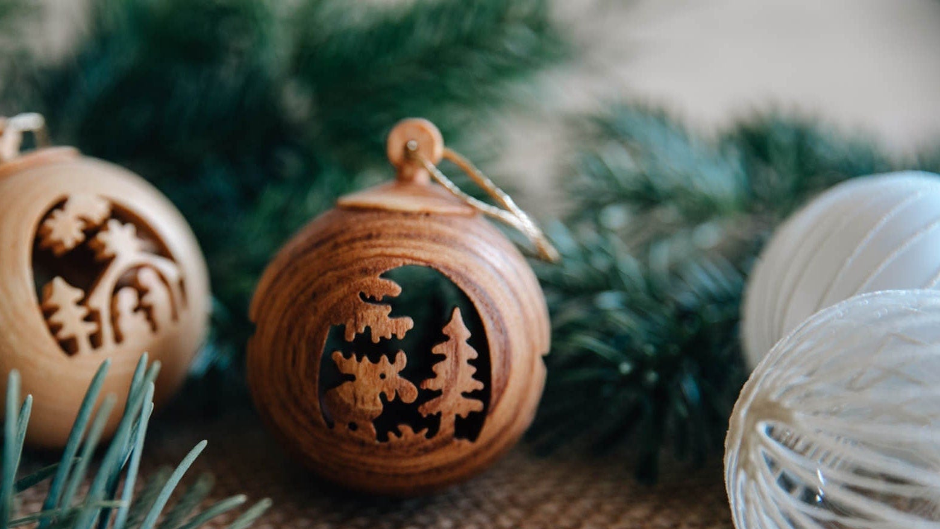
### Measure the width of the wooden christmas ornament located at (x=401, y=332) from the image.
4.9 cm

